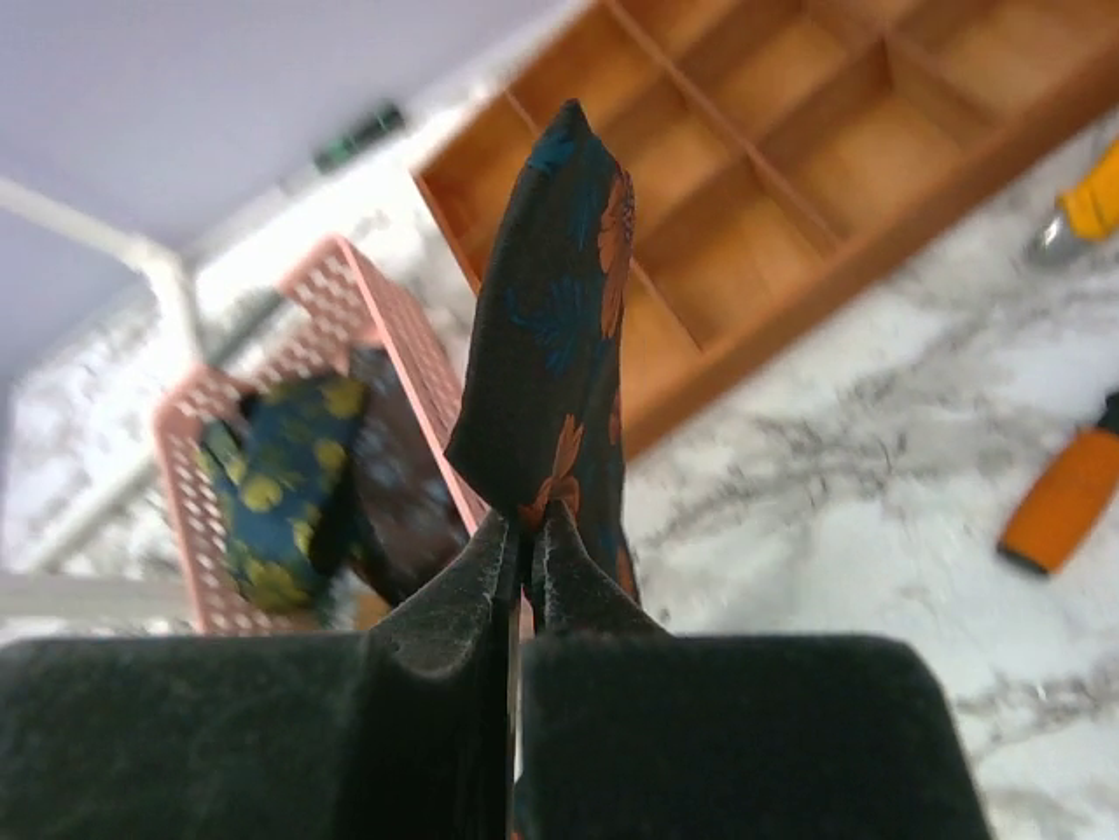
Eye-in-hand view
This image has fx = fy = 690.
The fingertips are 23.5cm off the tabletop.
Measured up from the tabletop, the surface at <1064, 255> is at 0.0cm.
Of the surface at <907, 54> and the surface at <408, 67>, the surface at <408, 67> is lower.
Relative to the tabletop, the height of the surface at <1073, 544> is 1.8cm.
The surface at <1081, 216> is 1.7cm above the tabletop.
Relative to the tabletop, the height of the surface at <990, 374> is 0.0cm.
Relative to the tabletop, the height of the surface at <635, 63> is 1.6cm.
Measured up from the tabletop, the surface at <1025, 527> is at 2.3cm.
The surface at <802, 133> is 3.1cm above the tabletop.
